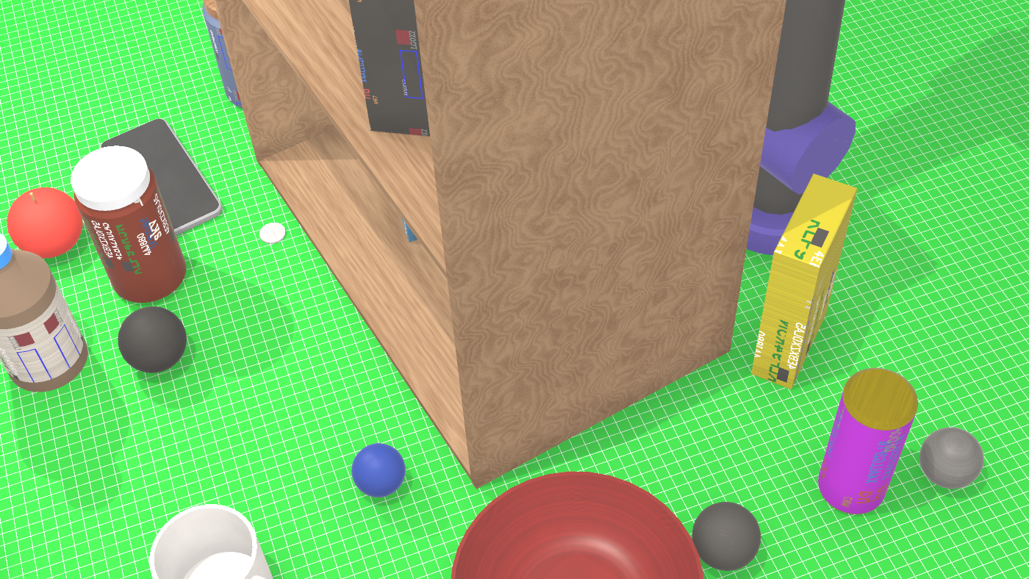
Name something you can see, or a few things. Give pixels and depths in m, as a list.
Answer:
- box (802, 279): 1.030 m

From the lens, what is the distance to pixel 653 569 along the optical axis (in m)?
1.035

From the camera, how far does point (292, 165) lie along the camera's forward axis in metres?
1.306

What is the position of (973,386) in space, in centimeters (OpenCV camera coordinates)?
(38.3, 8.1, 113.8)

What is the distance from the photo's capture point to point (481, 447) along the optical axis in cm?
105.1

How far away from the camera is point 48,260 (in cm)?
125.5

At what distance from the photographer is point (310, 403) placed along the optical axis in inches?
45.28

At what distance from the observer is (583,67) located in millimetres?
799

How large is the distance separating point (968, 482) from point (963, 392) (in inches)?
4.08

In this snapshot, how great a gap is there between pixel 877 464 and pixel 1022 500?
0.153m

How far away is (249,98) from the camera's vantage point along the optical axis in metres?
1.250

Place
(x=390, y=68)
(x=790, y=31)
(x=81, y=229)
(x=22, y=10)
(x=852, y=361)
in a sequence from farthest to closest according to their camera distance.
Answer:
(x=22, y=10) > (x=81, y=229) > (x=852, y=361) > (x=790, y=31) > (x=390, y=68)

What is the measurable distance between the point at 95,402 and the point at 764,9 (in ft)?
2.148

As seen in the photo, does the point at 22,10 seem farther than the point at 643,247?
Yes

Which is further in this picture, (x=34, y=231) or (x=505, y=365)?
(x=34, y=231)

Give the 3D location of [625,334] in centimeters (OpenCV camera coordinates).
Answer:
(8.6, 3.5, 105.0)

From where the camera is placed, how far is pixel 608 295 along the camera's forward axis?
995 mm

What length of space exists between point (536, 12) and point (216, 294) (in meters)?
0.577
